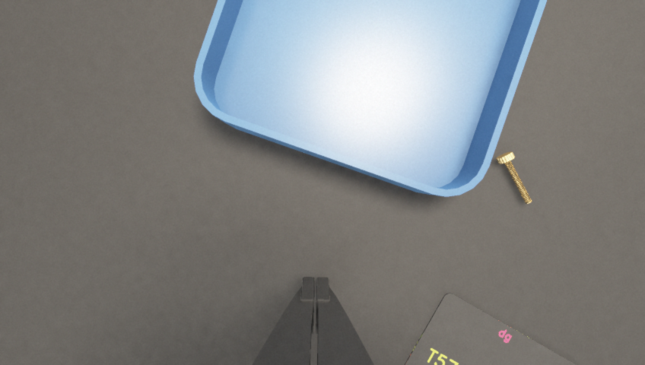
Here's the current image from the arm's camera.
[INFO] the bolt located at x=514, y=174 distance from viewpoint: 15.6 cm.
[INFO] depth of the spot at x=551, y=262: 16.2 cm.
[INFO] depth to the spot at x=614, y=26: 16.1 cm.
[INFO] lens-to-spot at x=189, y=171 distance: 15.6 cm.
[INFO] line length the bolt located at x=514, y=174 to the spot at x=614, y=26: 8.7 cm.
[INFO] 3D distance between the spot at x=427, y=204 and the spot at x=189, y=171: 11.1 cm.
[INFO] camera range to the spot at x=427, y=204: 15.9 cm.
